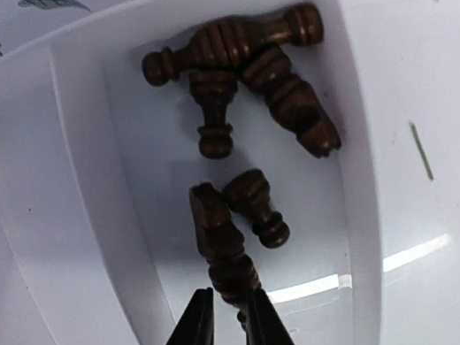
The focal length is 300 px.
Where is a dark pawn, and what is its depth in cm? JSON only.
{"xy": [212, 88], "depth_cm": 9.0}
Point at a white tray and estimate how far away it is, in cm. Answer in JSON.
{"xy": [75, 161], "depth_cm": 7.9}
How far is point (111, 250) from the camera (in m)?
0.087
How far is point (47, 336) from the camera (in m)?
0.120
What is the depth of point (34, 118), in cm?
10.8
